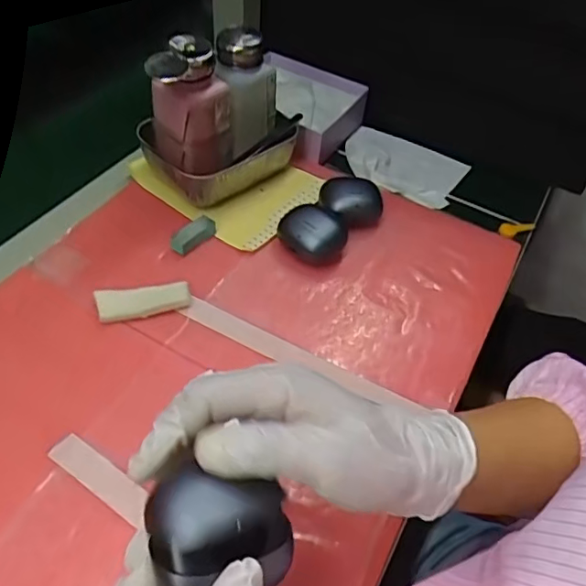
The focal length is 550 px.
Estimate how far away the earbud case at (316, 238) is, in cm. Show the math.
Opposite edges: (277, 234), (348, 234)
Physical size ≈ 6.0 cm
Size in pixels = 348 - 277 = 71 px
Depth = focal length × physical size / size in pixels = 550 × 6.0 / 71 = 46.5 cm
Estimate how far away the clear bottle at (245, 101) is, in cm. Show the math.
Opposite edges: (236, 26), (260, 142)
Physical size ≈ 10.5 cm
Size in pixels = √((260 - 236)² + (142 - 26)²) = 118 px
Depth = focal length × physical size / size in pixels = 550 × 10.5 / 118 = 48.9 cm
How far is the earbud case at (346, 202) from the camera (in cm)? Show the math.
Opposite edges: (318, 202), (383, 202)
Physical size ≈ 5.9 cm
Size in pixels = 383 - 318 = 65 px
Depth = focal length × physical size / size in pixels = 550 × 5.9 / 65 = 49.9 cm
